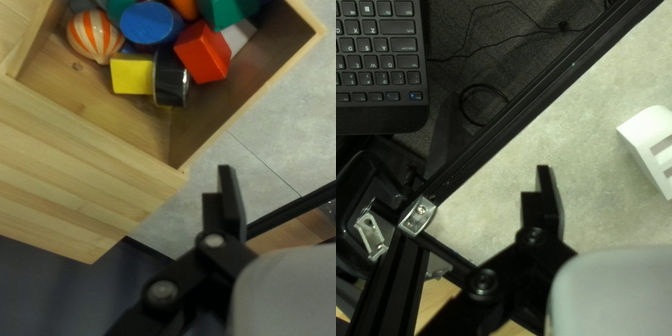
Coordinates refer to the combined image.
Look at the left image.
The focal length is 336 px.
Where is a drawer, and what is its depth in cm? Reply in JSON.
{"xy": [244, 71], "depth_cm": 28.6}
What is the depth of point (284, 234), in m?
0.655
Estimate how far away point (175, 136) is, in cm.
34.7
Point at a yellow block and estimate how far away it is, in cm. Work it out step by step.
Location: (132, 73)
Edges: (110, 73), (151, 74)
Apparent span = sqrt((151 - 110)^2 + (74 - 73)^2) = 41 px
Actual span: about 3.7 cm
Depth = focal length * actual span / apparent span = 336 * 3.7 / 41 = 30.3 cm
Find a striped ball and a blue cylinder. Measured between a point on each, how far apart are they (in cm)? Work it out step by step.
Striped ball: pixel (95, 36), depth: about 29.8 cm
Blue cylinder: pixel (151, 23), depth: about 26.8 cm
Offset in the image plane: about 5.5 cm
Depth offset = 29.8 - 26.8 = 3.0 cm
Straight-line distance = sqrt(offset in the image plane^2 + depth offset^2) = sqrt(5.5^2 + 3.0^2) = 6.3 cm
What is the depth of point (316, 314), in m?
0.067
